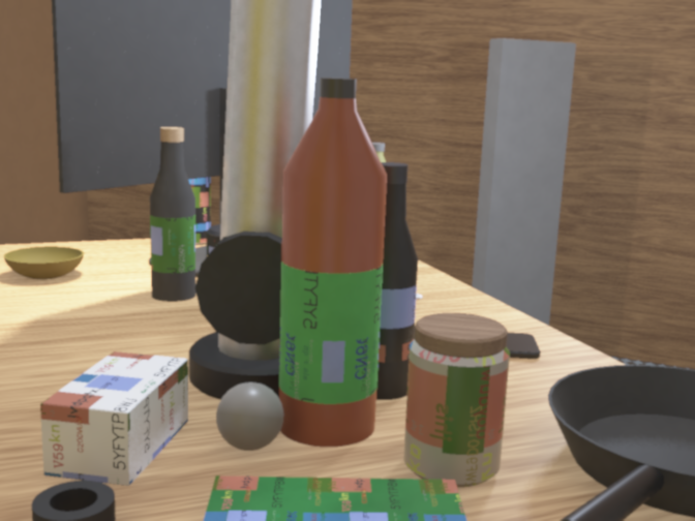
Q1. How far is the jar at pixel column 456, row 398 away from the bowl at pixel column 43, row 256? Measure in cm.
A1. The bowl at pixel column 43, row 256 lies at a distance from the jar at pixel column 456, row 398 of about 85.4 cm.

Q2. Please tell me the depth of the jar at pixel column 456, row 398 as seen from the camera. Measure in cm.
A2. The camera is separated from the jar at pixel column 456, row 398 by 63.1 cm.

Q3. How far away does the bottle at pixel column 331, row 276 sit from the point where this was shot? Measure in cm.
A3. The camera's distance to the bottle at pixel column 331, row 276 comes out to 68.2 cm.

